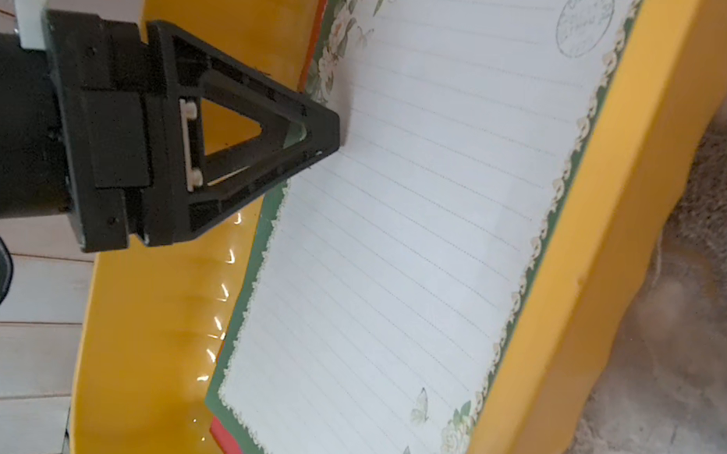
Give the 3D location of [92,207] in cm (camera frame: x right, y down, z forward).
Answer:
(-7.7, -0.4, 16.4)

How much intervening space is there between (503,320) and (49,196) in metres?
0.146

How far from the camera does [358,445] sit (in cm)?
20.2

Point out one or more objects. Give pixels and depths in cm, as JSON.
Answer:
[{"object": "green-bordered white lined sheet", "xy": [431, 195], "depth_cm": 19.1}]

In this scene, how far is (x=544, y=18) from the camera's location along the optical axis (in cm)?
16.4

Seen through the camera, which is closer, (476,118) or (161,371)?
(476,118)

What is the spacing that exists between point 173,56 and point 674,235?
154mm

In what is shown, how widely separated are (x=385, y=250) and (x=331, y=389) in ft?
0.202

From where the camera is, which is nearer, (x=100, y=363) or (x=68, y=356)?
(x=100, y=363)

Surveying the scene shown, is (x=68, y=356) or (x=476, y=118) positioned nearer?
(x=476, y=118)

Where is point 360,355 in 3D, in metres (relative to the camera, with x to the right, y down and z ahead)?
(-0.001, 0.049, 0.208)

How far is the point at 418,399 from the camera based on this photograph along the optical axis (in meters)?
0.181

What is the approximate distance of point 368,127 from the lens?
0.225 meters

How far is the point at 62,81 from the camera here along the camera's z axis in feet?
0.517

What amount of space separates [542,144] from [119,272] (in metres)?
0.218

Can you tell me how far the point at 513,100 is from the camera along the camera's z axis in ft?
0.555

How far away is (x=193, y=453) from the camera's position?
291mm

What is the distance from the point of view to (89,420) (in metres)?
0.285
